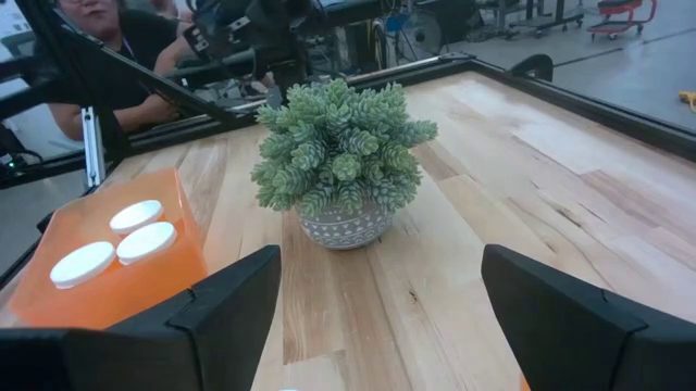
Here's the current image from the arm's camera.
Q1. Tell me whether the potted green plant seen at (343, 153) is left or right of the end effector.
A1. Left

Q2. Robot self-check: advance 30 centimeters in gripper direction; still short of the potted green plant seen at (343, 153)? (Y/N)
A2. N

